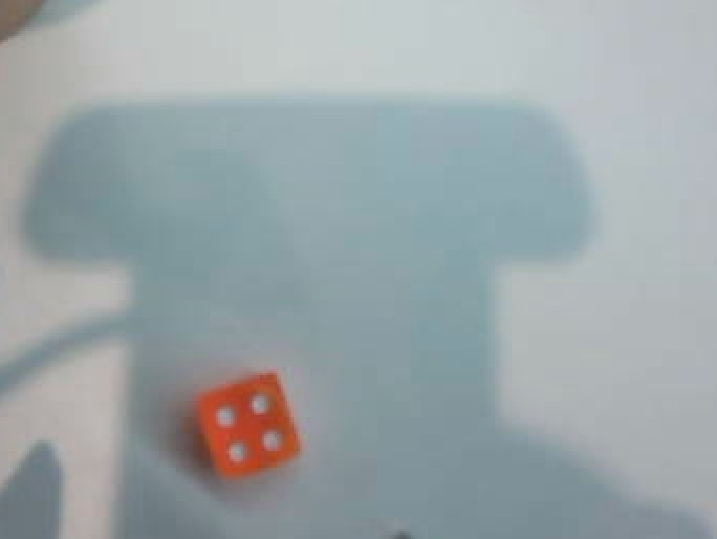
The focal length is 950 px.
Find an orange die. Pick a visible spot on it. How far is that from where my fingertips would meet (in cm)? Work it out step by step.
Where the fingertips would meet: pixel (166, 534), depth ≈ 9.6 cm
Orange die: pixel (248, 426), depth ≈ 13.2 cm
Ahead = object depth − fingertip depth = 13.2 − 9.6 = 3.6 cm
Right of the fingertips ≈ 0.8 cm
Down from the fingertips ≈ -0.1 cm
Straight-line distance = √(ahead² + right² + down²) = √(3.6² + 0.8² + (-0.1)²) = 3.7 cm
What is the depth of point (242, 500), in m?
0.140
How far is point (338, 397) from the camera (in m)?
0.143
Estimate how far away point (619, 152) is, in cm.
15.1
